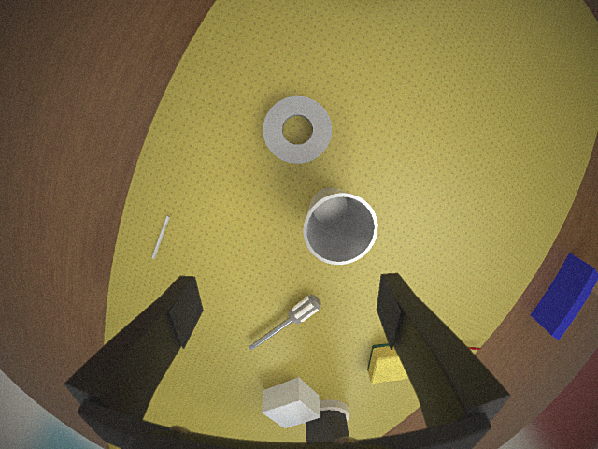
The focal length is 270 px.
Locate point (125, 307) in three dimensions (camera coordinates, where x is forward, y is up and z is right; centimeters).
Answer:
(35.7, -13.3, -27.8)

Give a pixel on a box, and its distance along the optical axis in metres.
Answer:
(291, 403), 0.353 metres

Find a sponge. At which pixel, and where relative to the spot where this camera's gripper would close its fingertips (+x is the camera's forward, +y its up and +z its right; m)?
(385,365), offset (0.228, -0.177, 0.135)

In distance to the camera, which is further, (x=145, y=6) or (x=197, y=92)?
(x=145, y=6)

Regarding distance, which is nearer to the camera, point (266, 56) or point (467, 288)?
point (266, 56)

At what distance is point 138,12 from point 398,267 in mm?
1429

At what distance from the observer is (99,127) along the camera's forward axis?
97.5 cm

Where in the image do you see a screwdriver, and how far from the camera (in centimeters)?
[294, 316], 33.2 centimeters

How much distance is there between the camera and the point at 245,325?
14.27 inches

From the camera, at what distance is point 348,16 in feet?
0.789

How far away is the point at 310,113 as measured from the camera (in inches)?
10.24

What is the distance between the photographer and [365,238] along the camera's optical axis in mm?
247

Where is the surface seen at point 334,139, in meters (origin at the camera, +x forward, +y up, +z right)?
(0.287, 0.094, 0.040)

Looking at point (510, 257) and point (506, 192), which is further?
point (510, 257)

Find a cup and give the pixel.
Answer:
(339,226)

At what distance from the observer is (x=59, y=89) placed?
0.890 metres

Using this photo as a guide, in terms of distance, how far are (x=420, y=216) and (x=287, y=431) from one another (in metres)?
0.510

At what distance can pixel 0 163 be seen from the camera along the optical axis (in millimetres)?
978

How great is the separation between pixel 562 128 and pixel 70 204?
1854mm

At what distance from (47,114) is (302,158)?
161.7cm

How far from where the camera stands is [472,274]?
343 mm
